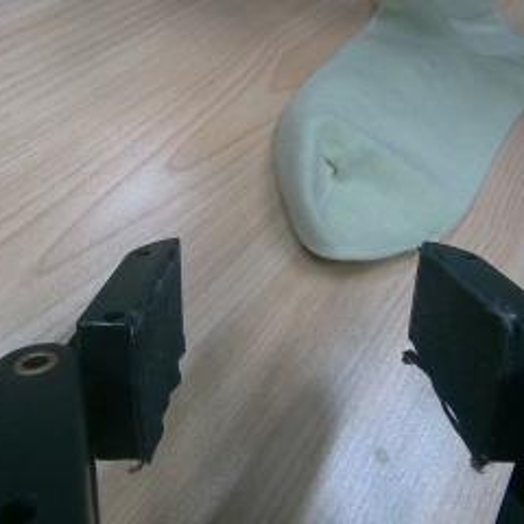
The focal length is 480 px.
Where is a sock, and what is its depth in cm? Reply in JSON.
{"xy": [398, 118], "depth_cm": 18.6}
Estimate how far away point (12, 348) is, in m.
0.110
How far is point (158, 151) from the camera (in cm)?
15.1
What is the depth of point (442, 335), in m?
0.088
